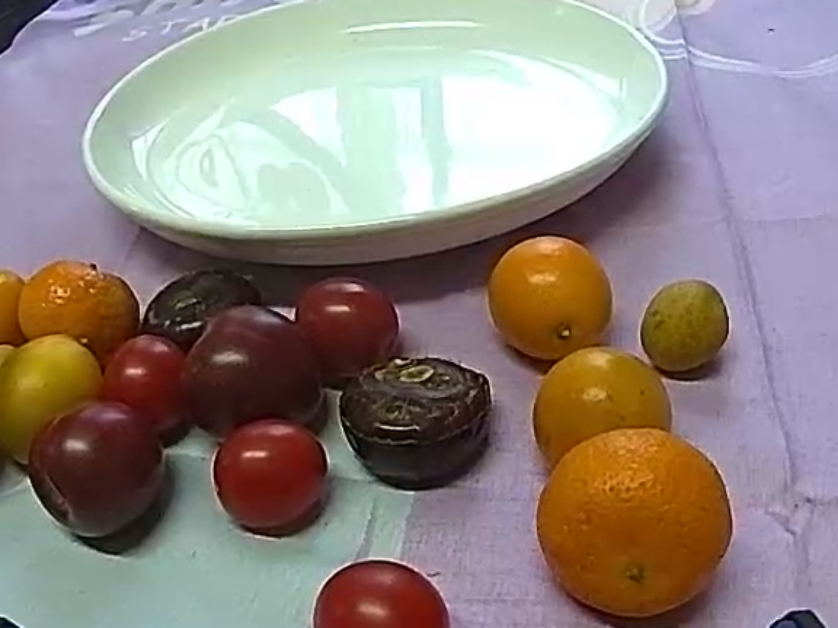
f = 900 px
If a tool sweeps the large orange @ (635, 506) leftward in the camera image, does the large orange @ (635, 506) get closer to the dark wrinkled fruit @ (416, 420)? yes
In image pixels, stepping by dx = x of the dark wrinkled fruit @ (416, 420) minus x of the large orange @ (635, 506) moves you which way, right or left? left
